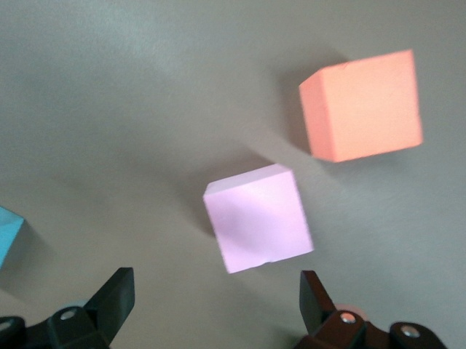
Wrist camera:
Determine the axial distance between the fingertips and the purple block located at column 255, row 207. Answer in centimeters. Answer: 2.9 centimeters
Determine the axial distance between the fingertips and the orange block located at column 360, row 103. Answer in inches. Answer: 1.0 inches
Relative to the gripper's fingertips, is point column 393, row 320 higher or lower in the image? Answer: lower
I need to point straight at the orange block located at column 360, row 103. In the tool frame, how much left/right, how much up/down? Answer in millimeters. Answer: right: 90 millimeters, up: 108 millimeters
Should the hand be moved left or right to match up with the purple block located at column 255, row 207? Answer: right
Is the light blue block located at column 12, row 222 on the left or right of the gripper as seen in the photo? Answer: left
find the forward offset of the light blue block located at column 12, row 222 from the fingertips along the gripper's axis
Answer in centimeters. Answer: 7.7 centimeters
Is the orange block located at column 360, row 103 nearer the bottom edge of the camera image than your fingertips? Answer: no
